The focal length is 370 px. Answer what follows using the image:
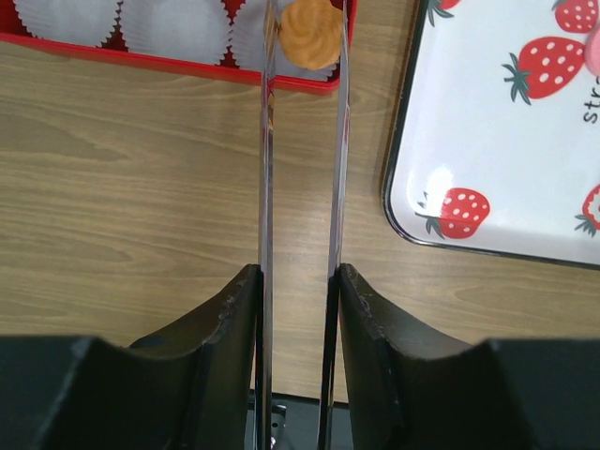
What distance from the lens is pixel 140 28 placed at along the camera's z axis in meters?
0.272

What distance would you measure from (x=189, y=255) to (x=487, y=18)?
31.9 centimetres

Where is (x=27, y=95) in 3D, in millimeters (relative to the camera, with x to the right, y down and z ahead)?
(-230, -111, 303)

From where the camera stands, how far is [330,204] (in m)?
0.327

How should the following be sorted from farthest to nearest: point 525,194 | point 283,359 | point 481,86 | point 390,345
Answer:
1. point 283,359
2. point 525,194
3. point 481,86
4. point 390,345

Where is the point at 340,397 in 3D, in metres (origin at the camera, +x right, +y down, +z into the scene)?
(0.039, 0.177, 0.381)

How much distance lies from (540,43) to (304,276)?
27.5cm

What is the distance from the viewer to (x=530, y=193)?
0.320 m

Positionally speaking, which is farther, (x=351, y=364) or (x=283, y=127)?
(x=283, y=127)

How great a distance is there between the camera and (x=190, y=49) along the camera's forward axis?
0.929 feet

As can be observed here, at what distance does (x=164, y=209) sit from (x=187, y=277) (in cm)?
6.8

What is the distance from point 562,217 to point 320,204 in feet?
0.714

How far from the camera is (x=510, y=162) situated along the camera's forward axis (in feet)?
1.029

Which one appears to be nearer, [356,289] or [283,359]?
[356,289]

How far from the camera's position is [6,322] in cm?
36.0

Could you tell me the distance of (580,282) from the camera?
34.7cm

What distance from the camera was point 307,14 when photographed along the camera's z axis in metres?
0.205

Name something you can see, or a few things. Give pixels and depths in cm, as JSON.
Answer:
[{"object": "red box", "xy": [141, 56], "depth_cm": 23.9}, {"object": "orange cookie", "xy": [312, 36], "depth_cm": 21.0}, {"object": "pale pleated cups", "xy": [173, 23], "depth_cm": 27.9}]
